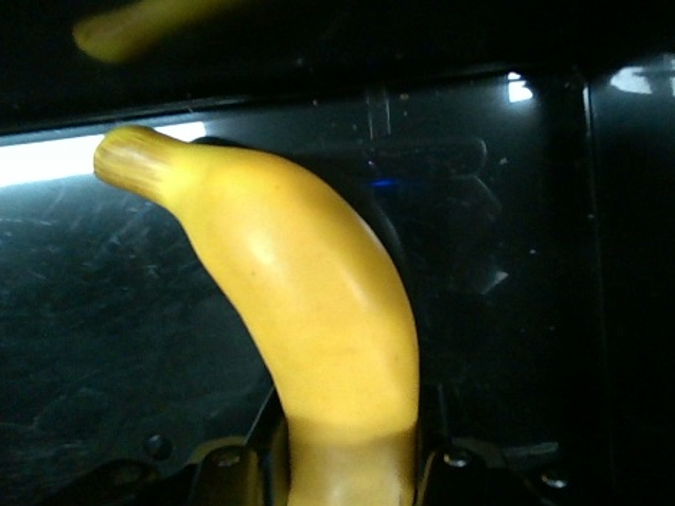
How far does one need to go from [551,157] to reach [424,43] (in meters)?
0.058

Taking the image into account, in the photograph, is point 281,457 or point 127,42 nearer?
point 127,42

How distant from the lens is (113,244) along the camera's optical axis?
18.3 centimetres

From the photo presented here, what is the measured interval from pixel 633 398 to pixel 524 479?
2.81 inches

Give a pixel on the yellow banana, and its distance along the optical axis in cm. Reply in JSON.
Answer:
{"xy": [316, 322], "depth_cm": 12.7}

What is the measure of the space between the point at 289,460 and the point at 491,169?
99 mm

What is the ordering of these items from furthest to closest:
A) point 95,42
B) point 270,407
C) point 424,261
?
point 424,261 > point 270,407 > point 95,42

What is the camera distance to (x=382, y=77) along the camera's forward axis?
16.2 cm

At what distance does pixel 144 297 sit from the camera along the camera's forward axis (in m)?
0.185

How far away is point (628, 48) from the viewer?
5.31 inches

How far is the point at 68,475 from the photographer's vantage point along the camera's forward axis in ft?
0.654

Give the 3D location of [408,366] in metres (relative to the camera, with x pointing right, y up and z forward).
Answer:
(0.017, -0.027, 0.132)

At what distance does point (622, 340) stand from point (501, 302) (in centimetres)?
3.8

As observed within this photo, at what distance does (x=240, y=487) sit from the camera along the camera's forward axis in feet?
0.369

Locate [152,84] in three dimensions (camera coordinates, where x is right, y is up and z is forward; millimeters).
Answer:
(-47, 43, 145)

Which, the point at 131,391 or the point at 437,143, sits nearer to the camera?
the point at 437,143

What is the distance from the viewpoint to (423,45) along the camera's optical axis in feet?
0.433

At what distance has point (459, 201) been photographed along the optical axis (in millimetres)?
168
